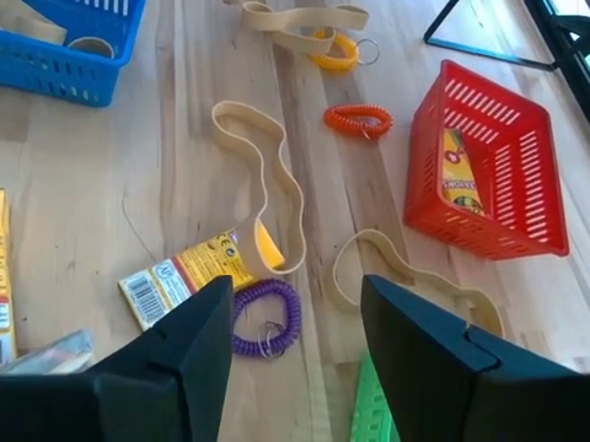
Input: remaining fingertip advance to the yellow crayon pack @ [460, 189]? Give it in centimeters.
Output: 22.1 cm
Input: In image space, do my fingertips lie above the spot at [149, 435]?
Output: yes
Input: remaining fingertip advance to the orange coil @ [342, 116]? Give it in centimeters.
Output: 26.1 cm
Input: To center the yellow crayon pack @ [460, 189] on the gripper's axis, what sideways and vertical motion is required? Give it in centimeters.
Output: right 14.8 cm and down 3.6 cm
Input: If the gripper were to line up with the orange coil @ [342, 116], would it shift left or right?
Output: right
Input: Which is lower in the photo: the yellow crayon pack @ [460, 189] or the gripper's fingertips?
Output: the gripper's fingertips
